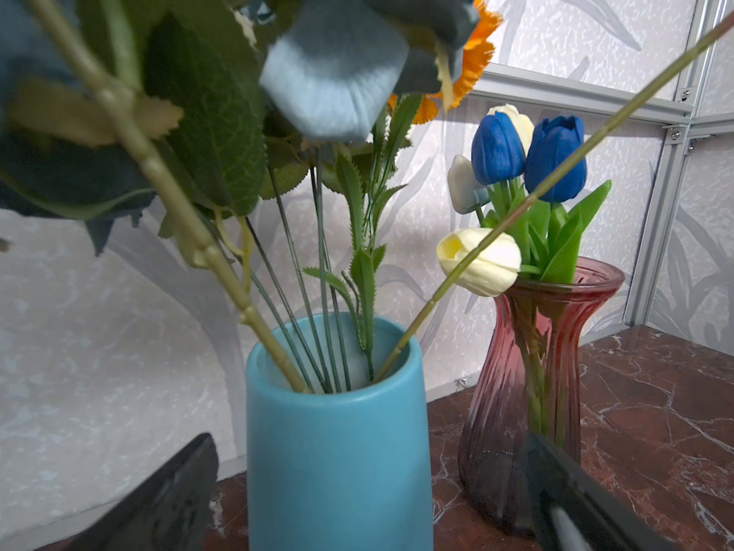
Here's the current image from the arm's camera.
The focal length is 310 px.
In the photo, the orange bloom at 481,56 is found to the right of the gripper.
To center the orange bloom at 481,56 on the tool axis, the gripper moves 2 inches right and 4 inches up.
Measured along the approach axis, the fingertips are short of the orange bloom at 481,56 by 5 inches.
